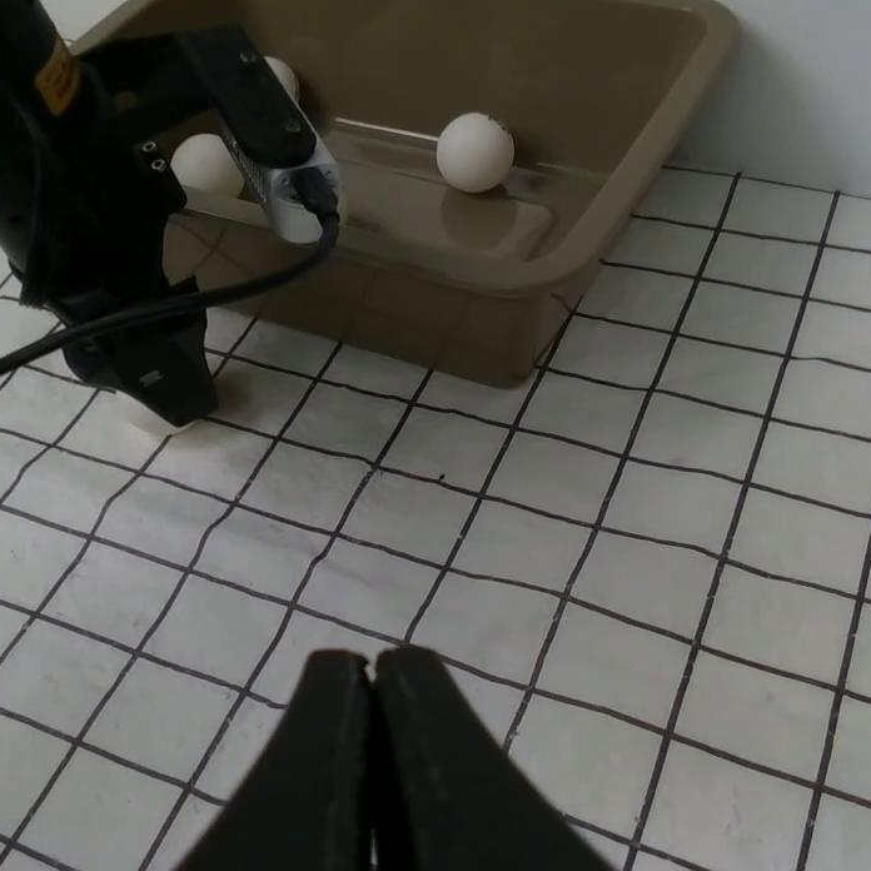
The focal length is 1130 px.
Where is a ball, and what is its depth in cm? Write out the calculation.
Pixel: (477, 143)
Edge pixels: (476, 113), (476, 192)
Apparent size = 192 − 113 = 79 px
Real size ≈ 4.1 cm
Depth = focal length × real size / apparent size = 1130 × 4.1 / 79 = 58.6 cm
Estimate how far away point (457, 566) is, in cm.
45.3
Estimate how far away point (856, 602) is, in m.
0.42
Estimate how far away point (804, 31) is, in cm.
53.6
